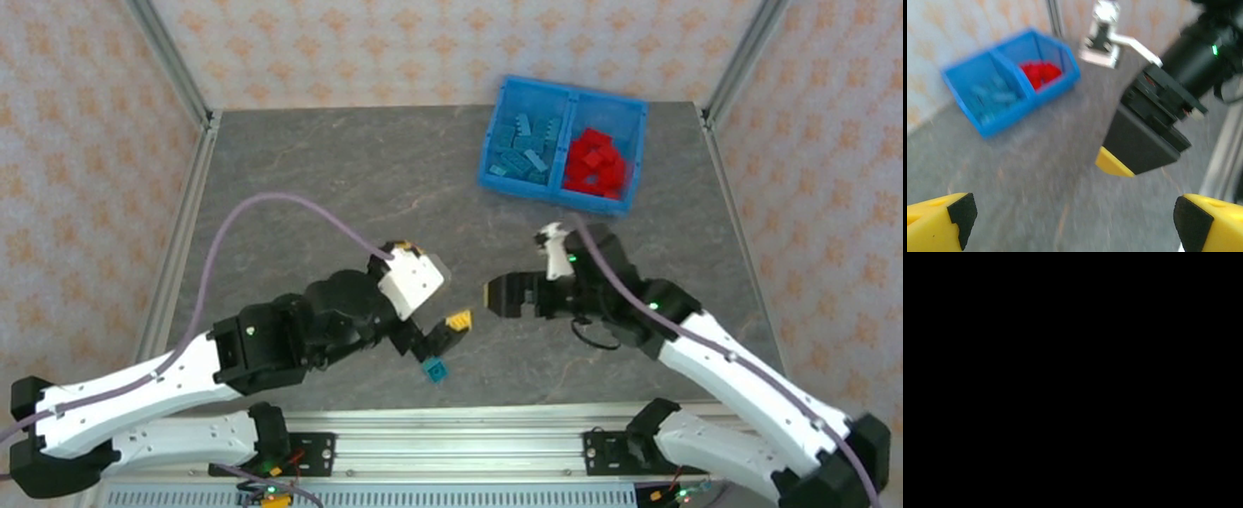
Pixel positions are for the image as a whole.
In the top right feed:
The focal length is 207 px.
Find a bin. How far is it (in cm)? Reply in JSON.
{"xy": [1065, 80], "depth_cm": 55.2}
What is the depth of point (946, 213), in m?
0.073
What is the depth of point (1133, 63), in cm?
64.9
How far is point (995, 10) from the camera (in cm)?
66.3
